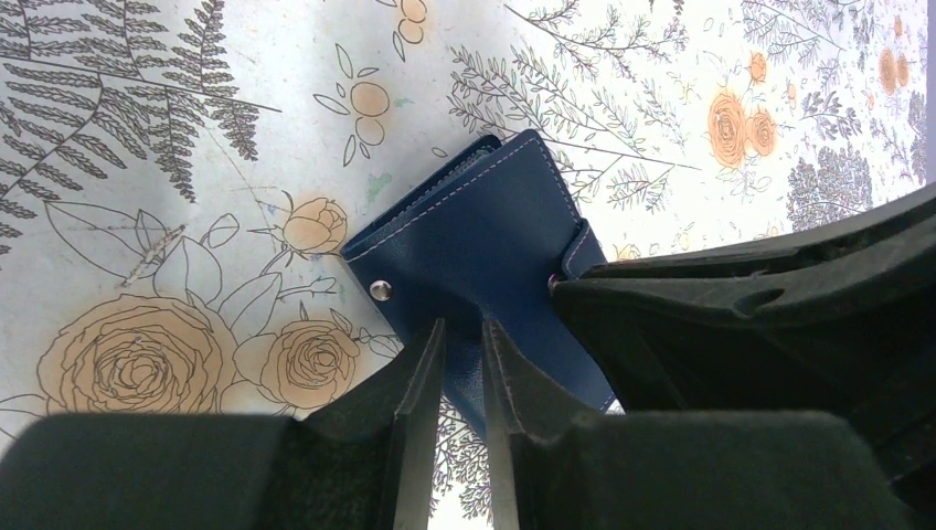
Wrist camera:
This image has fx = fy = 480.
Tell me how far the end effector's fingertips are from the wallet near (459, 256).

roughly 2.3 cm

